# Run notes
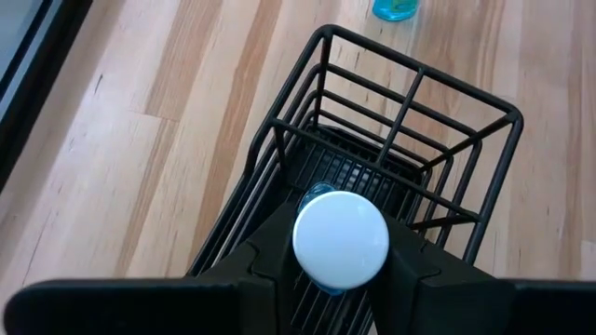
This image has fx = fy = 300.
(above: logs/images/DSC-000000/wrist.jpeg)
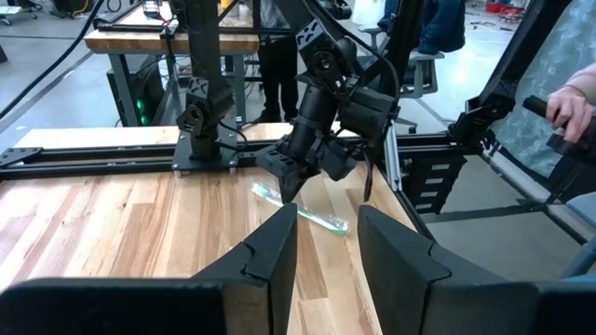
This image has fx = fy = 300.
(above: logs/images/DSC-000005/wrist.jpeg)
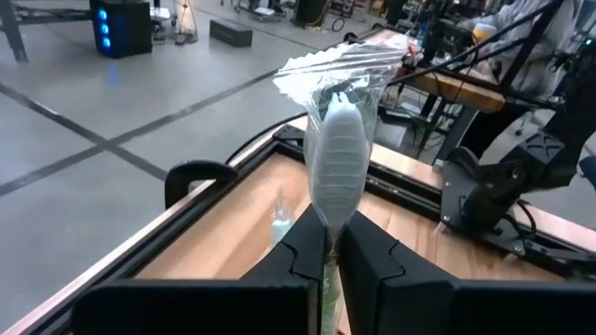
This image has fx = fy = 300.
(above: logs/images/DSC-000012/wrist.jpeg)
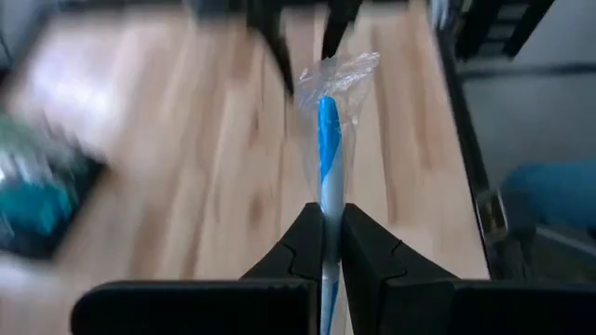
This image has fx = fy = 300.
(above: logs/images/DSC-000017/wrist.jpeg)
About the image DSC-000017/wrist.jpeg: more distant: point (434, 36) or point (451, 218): Point (434, 36).
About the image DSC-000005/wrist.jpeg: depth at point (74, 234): 18in.
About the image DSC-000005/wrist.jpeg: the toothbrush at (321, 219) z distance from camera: 21in.
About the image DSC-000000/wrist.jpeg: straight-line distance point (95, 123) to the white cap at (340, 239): 8in.
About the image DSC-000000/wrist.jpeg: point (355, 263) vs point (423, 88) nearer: Point (355, 263).
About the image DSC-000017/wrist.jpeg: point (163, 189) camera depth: 15in.
